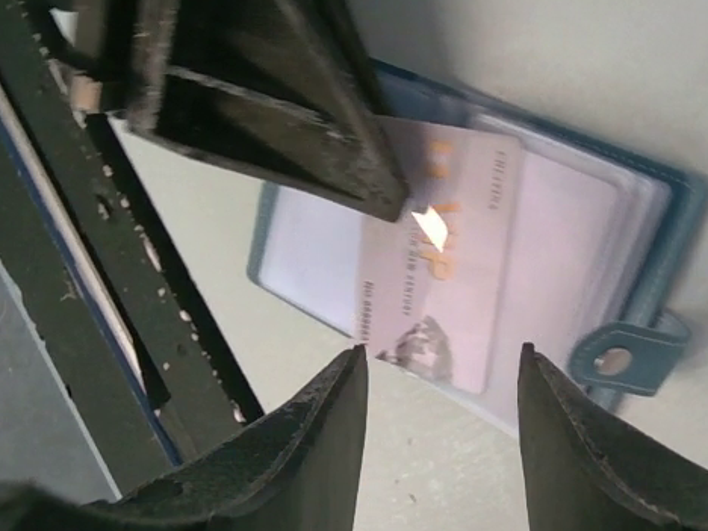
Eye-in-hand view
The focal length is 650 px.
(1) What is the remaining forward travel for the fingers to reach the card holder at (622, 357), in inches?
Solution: The card holder at (622, 357) lies ahead of the gripper tips, along the gripper axis, by 0.6 inches.
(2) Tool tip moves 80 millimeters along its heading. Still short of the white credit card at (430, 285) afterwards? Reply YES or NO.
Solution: NO
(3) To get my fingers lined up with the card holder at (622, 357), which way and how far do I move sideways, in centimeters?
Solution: Seen from the wrist camera, the card holder at (622, 357) is offset from the fingertips by 4.8 centimeters to the right.
